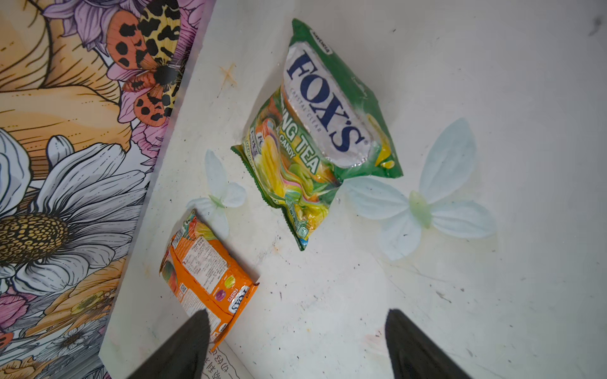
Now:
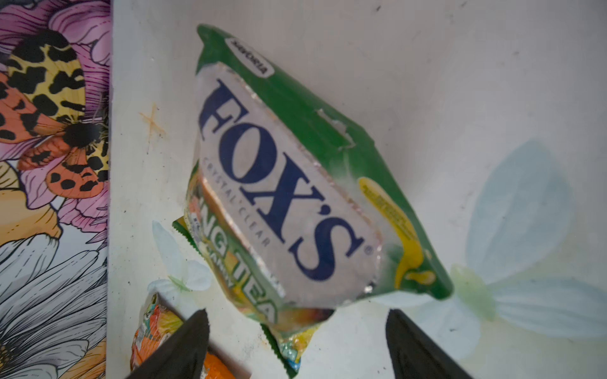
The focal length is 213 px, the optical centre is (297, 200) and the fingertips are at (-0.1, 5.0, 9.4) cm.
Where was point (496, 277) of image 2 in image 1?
[433, 200]
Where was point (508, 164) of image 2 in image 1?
[448, 131]
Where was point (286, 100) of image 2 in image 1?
[337, 68]
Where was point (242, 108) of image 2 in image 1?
[314, 67]
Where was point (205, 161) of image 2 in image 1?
[291, 90]
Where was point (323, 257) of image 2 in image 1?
[344, 142]
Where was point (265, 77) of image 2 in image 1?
[328, 54]
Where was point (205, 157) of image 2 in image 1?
[291, 88]
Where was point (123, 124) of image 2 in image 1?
[202, 72]
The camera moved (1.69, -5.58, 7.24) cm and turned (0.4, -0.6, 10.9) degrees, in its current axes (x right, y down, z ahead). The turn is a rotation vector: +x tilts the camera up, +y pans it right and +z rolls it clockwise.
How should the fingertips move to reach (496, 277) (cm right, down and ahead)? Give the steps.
Same point in image 1: (433, 200)
Lens distortion: small
With the camera's turn undone = (433, 200) rotated by (-0.4, 0.6, -10.9) degrees = (434, 175)
Parallax in y = 175 − 277 = -102 px
Pixels from centre = 175 − 200 = -25 px
Depth = (focal length × move down − pixels from centre × move ahead) / parallax = (213 × (-5.58) − (-25) × 7.24) / (-102) = (-1188.54 − (-181)) / (-102) = -1007.54 / (-102) = 9.9 cm
Right of the camera ≈ 9.3 cm
Down from the camera ≈ 3.3 cm
From the fingertips = (right, down, depth) − fingertips = (9.3, 3.3, 9.9) − (-0.1, 5.0, 9.4) = (9.4, -1.7, 0.5) cm
Is that point where the fingertips would close? no
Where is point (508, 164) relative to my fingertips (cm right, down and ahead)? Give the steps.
Same point in image 1: (448, 131)
Lens distortion: small
With the camera's turn undone = (448, 131) rotated by (-0.4, 0.6, -10.9) degrees = (435, 105)
Parallax in x = 435 − 508 = -73 px
Pixels from centre = 435 − 297 = 138 px
Depth = (focal length × move right − pixels from centre × move ahead) / parallax = (213 × 1.69 − 138 × 7.24) / (-73) = (359.97 − 999.12) / (-73) = -639.15 / (-73) = 8.8 cm
Right of the camera = (x − centre x) × depth / focal length = (508 − 297) × 8.8 / 213 = 8.7 cm
Down from the camera = (y − centre y) × depth / focal length = (164 − 200) × 8.8 / 213 = -1.5 cm
From the fingertips = (right, down, depth) − fingertips = (8.7, -1.5, 8.8) − (-0.1, 5.0, 9.4) = (8.8, -6.5, -0.6) cm
Is that point where the fingertips would close? no
